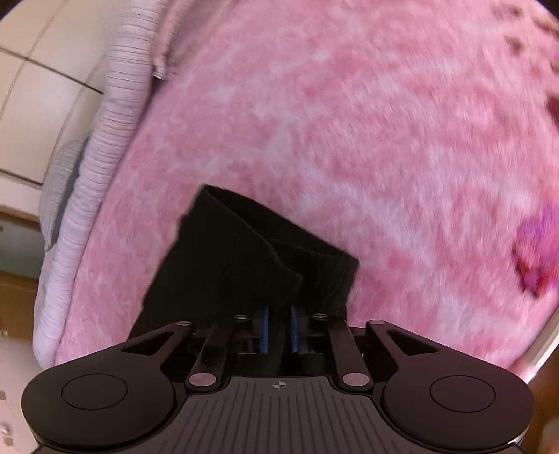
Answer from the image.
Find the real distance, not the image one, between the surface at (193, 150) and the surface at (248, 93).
Approximately 13.7 centimeters.

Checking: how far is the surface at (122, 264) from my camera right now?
Approximately 51.5 centimeters.

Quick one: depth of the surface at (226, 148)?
Approximately 35.1 centimeters.

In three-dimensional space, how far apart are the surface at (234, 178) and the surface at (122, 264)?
Approximately 38.2 centimeters.

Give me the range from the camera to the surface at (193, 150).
Approximately 41.6 centimeters.

